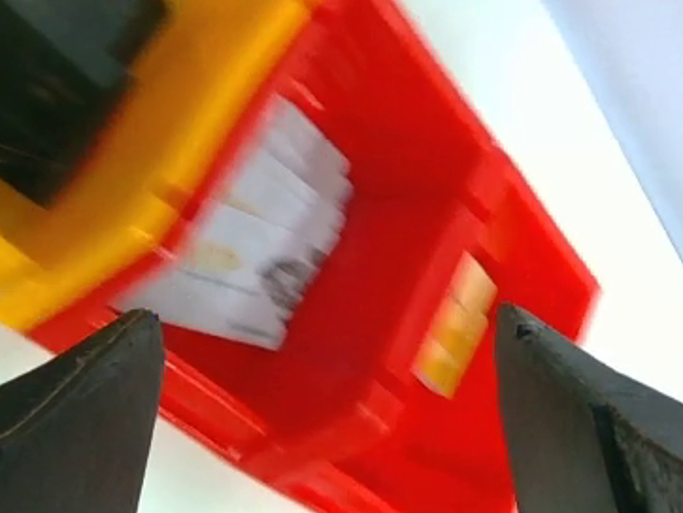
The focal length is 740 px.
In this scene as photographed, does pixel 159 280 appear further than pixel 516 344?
Yes

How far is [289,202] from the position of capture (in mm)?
336

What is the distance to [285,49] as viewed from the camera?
0.833ft

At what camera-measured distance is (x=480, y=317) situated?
425 mm

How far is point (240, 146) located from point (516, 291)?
0.225 meters

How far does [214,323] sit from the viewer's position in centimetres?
31.6

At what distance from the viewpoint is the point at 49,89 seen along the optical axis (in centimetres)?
25.4

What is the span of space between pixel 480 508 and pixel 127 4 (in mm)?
289

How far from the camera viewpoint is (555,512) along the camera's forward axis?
0.109 m

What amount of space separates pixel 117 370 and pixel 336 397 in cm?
19.2

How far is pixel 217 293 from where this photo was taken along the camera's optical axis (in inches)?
12.40

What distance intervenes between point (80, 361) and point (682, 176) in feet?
1.868

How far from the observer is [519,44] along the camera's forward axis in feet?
1.569

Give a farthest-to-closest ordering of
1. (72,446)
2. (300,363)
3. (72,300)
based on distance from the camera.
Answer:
(300,363) → (72,300) → (72,446)

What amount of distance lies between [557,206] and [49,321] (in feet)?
1.229

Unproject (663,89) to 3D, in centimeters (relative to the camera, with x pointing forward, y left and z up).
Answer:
(52.0, -22.7, 11.8)

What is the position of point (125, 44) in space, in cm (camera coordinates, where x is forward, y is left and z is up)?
(28.5, 8.5, 8.4)

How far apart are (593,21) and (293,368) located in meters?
0.334

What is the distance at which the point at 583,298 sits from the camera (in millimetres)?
401

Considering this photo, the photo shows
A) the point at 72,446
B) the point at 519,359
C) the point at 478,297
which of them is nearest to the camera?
the point at 72,446

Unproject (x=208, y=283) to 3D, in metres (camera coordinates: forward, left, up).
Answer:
(0.312, 0.056, -0.011)

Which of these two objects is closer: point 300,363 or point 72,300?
point 72,300

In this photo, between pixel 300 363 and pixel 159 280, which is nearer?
pixel 159 280
